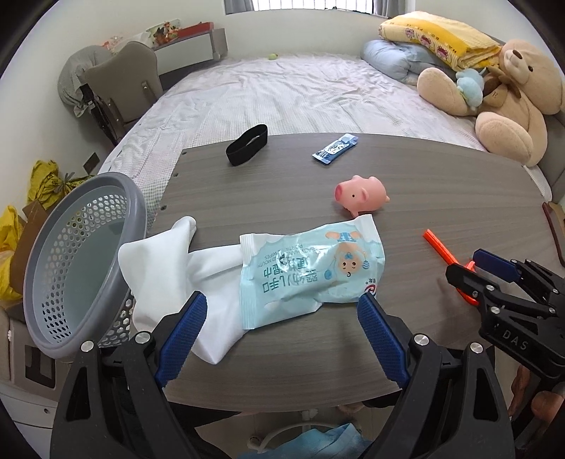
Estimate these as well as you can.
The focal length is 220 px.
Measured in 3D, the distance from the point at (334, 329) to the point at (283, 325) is four centimetres.
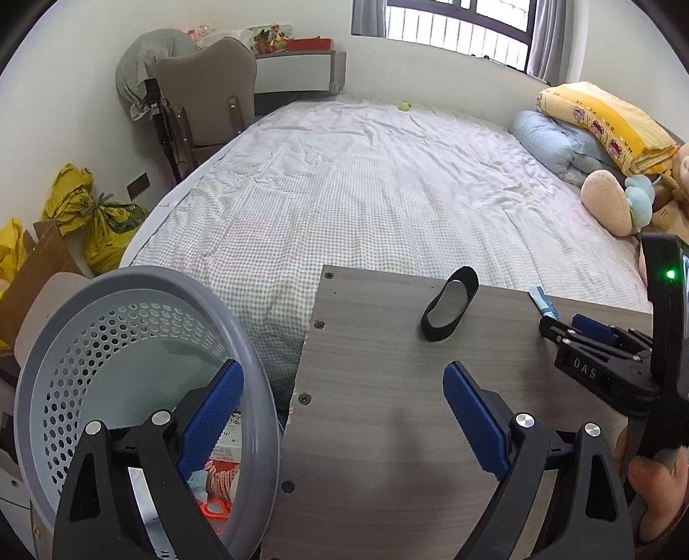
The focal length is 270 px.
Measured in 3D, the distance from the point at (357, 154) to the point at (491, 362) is fifty-nine centimetres.
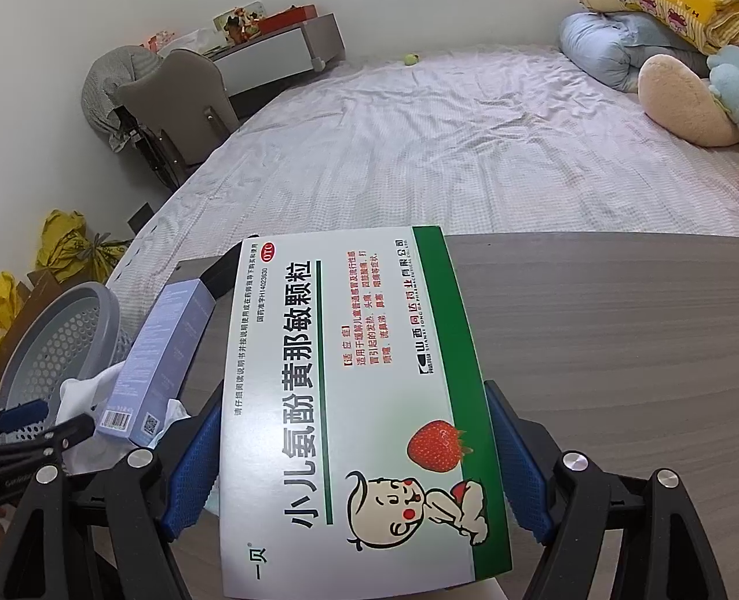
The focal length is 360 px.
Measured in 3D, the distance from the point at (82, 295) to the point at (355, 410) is forty-seven centimetres.
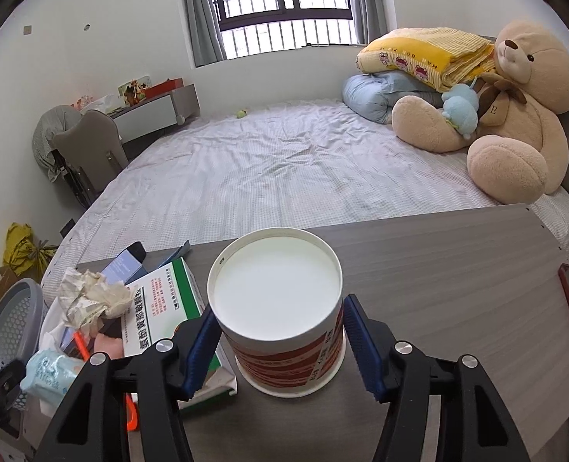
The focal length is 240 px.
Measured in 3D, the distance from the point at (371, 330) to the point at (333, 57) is one hundred seventy-seven centimetres.
